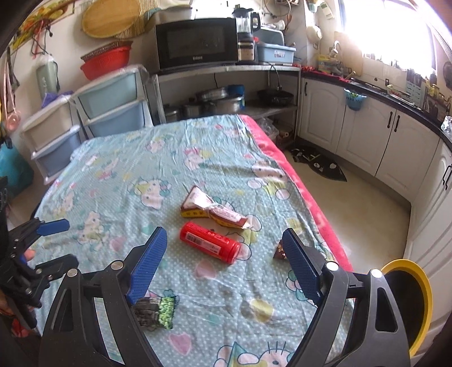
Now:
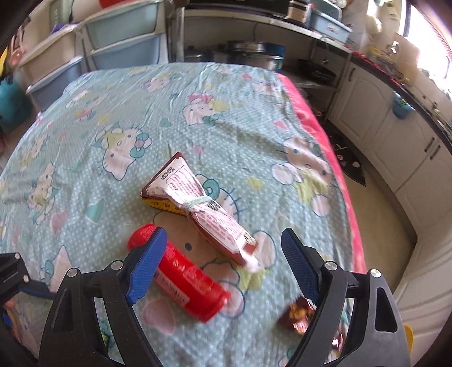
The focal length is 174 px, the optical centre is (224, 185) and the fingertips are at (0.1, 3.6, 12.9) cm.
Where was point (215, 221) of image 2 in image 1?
[223, 211]
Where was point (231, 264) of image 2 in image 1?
[237, 233]
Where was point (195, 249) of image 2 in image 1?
[216, 230]
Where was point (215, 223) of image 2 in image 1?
[223, 211]
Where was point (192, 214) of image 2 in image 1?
[211, 210]
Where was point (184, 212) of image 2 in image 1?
[206, 213]
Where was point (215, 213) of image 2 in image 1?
[222, 208]
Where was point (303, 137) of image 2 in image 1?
[264, 159]
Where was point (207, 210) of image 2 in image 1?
[218, 208]
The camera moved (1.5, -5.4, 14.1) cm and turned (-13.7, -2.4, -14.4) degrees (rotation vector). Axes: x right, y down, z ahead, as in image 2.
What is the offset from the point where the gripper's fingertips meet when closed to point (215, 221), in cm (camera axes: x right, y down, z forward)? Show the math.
Match in image 1: (223, 211)
Lens distortion: small
Corrected for the turn = (223, 211) rotated by (13.7, 2.4, 14.4) degrees = (229, 169)
Parallax in y = 169 - 221 = -52 px
Pixels from centre = 169 - 185 = -16 px
Depth = (focal length · move down - pixels from centre · move ahead) / parallax = (174 · (-5.4) - (-16) · 14.1) / (-52) = (-939.6 - (-225.6)) / (-52) = -714 / (-52) = 13.7 cm
Right of the camera = (x - centre x) · depth / focal length = (215 - 224) · 13.7 / 174 = -0.7 cm
Down from the camera = (y - centre y) · depth / focal length = (221 - 185) · 13.7 / 174 = 2.8 cm
From the fingertips = (right, down, depth) - fingertips = (-0.7, 2.8, 13.7) - (0.1, 3.6, 12.9) = (-0.8, -0.8, 0.8) cm
Between the fingers? maybe
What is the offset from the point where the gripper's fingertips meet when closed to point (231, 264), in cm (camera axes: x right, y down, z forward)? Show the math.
Match in image 1: (237, 233)
Lens distortion: small
Corrected for the turn = (237, 233) rotated by (13.7, 2.4, 14.4) degrees = (237, 193)
Parallax in y = 193 - 264 = -71 px
Pixels from centre = 193 - 185 = 8 px
Depth = (focal length · move down - pixels from centre · move ahead) / parallax = (174 · (-5.4) - 8 · 14.1) / (-71) = (-939.6 - 112.8) / (-71) = -1052.4 / (-71) = 14.8 cm
Right of the camera ≈ 0.6 cm
Down from the camera ≈ 7.3 cm
From the fingertips = (right, down, depth) - fingertips = (0.6, 7.3, 14.8) - (0.1, 3.6, 12.9) = (0.5, 3.7, 1.9) cm
Between the fingers? no
